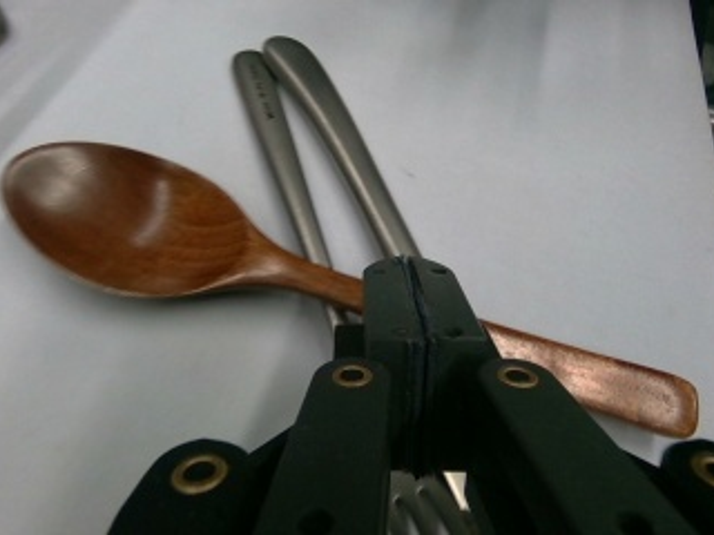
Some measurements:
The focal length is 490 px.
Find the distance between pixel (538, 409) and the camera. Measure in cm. 6.3 centimetres
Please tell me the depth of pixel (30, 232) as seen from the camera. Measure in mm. 123 millimetres
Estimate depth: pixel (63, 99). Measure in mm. 163 millimetres
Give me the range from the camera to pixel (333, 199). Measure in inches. 6.0 inches
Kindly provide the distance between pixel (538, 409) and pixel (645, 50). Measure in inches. 8.0 inches
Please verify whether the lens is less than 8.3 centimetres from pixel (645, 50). no
